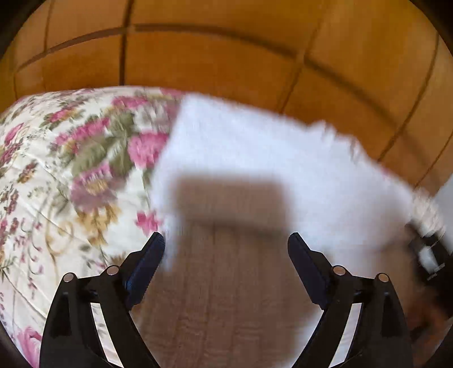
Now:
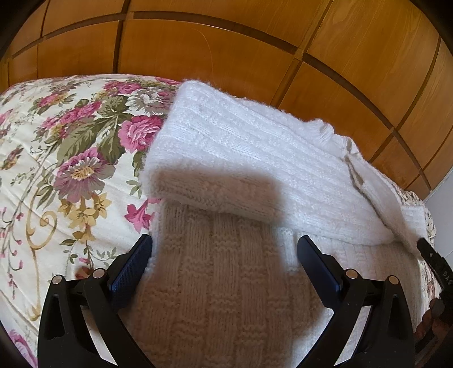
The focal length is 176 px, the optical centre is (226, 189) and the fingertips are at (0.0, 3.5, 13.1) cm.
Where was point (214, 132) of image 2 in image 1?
[215, 145]
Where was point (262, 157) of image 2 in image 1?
[261, 167]
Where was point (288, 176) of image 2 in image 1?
[288, 182]
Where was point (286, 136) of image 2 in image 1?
[286, 146]
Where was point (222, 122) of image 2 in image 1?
[223, 136]
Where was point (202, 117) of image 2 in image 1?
[204, 132]
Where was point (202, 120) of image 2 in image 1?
[204, 135]
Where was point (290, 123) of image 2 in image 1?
[290, 132]
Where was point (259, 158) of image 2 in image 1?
[258, 169]
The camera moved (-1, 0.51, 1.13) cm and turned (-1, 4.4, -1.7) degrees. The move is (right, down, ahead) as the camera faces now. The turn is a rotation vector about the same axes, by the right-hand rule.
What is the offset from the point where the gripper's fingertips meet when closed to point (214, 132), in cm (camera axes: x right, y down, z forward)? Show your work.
Same point in image 1: (215, 145)
Lens distortion: small
Corrected for the turn = (215, 145) rotated by (1, -4.4, 1.7) degrees = (203, 141)
Shift in x = 203 − 214 = -11 px
Pixels from centre = 203 − 226 = -23 px
Depth = (focal length × move right − pixels from centre × move ahead) / shift = (176 × (-1) − (-23) × 1.13) / (-11) = (-176 − (-25.99)) / (-11) = -150.01 / (-11) = 13.6 cm
Right of the camera ≈ -1.0 cm
Down from the camera ≈ -4.6 cm
Offset = (right, down, depth) − fingertips = (-1.0, -4.6, 13.6) − (0.0, 3.5, 13.1) = (-1.0, -8.1, 0.5) cm
Between the fingers? no
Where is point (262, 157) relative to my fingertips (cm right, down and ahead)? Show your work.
Same point in image 1: (261, 167)
Lens distortion: small
Corrected for the turn = (261, 167) rotated by (1, -4.4, 1.7) degrees = (248, 165)
Shift in x = 248 − 262 = -14 px
Pixels from centre = 248 − 226 = 22 px
Depth = (focal length × move right − pixels from centre × move ahead) / shift = (176 × (-1) − 22 × 1.13) / (-14) = (-176 − 24.86) / (-14) = -200.86 / (-14) = 14.3 cm
Right of the camera = (x − centre x) × depth / focal length = (262 − 226) × 14.3 / 176 = 2.9 cm
Down from the camera = (y − centre y) × depth / focal length = (157 − 189) × 14.3 / 176 = -2.6 cm
Offset = (right, down, depth) − fingertips = (2.9, -2.6, 14.3) − (0.0, 3.5, 13.1) = (2.9, -6.1, 1.2) cm
Between the fingers? no
